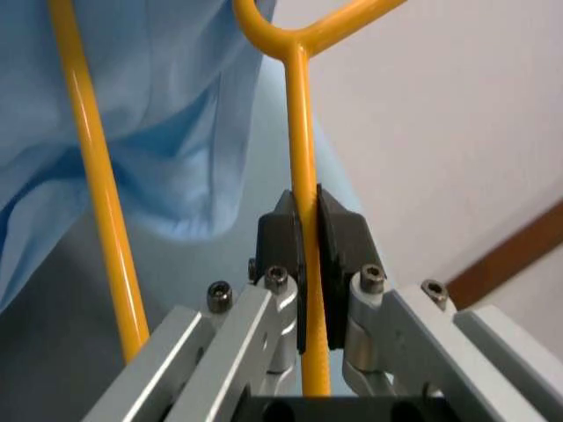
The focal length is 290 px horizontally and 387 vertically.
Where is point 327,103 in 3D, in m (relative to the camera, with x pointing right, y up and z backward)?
(0.095, 0.158, -0.550)

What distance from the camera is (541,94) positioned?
0.518 metres

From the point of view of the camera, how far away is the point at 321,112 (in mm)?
554

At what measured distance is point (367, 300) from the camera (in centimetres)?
8.4

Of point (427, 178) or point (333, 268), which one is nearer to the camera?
point (333, 268)

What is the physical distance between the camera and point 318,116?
0.554 metres

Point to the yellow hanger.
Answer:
(299, 132)

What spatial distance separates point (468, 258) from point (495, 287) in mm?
78

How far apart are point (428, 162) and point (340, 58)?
230 mm

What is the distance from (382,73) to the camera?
1.746 feet

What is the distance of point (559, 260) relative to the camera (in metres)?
0.579

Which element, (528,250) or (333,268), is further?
(528,250)

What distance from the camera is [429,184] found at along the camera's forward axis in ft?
1.858

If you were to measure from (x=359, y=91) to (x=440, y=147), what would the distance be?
178 millimetres

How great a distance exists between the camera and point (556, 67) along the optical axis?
19.99 inches

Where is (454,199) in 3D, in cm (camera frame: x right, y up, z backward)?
(35.3, 2.0, -56.9)

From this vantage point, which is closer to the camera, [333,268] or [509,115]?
[333,268]

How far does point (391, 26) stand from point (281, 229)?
0.525 metres
